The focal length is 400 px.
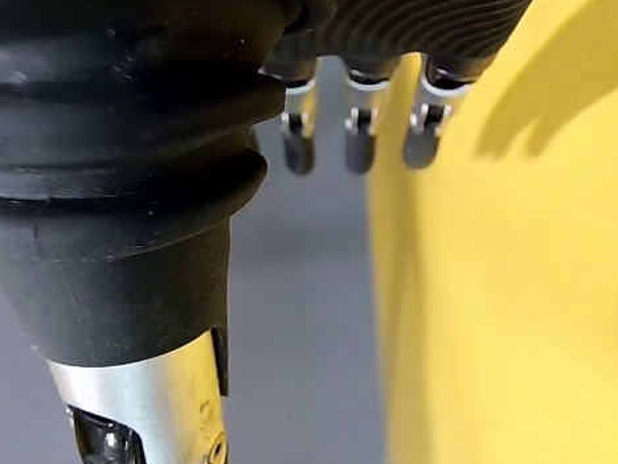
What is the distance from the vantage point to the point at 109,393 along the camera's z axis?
7.1 cm

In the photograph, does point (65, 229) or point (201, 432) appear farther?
point (201, 432)

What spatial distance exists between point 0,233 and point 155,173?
2.2cm

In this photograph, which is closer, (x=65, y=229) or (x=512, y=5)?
(x=65, y=229)

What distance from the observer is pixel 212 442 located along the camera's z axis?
0.282ft

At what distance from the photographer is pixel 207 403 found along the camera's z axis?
3.21 inches

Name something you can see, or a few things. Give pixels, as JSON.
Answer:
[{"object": "yellow board", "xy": [553, 290]}]

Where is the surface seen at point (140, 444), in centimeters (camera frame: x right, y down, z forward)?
(-3.2, 4.1, 7.6)

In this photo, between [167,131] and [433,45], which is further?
[433,45]

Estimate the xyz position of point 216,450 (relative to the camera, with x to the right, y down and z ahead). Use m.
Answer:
(-0.020, 0.048, 0.087)

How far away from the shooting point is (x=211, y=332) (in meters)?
0.078

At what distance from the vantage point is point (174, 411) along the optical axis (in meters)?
0.076

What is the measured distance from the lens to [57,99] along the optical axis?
47mm

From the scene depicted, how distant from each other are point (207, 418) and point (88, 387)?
0.080 ft

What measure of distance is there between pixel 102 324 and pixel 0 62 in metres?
0.040

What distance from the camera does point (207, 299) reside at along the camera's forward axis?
74 mm

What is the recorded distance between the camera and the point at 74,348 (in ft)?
0.218
